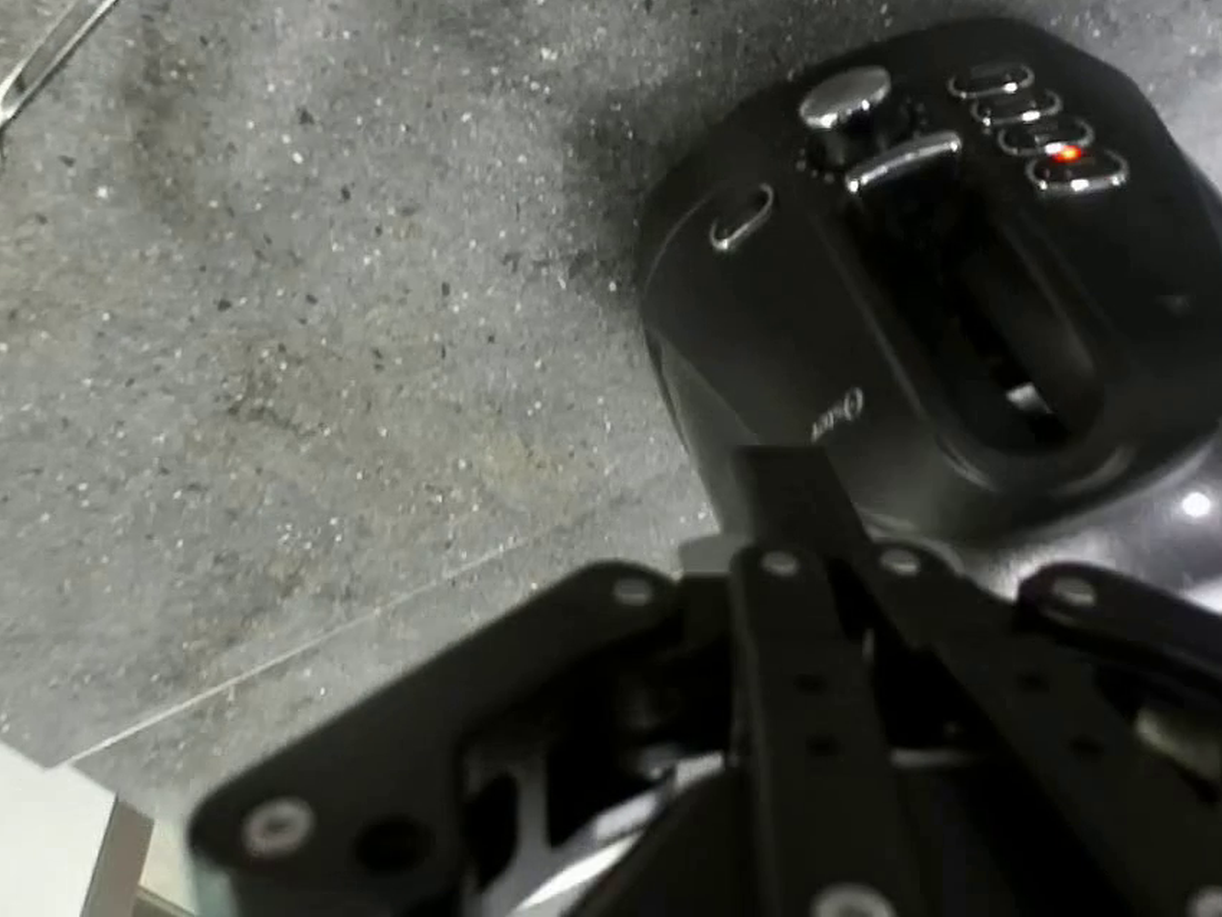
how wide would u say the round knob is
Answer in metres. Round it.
0.02 meters
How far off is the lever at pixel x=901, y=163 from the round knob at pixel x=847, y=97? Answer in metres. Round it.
0.02 meters
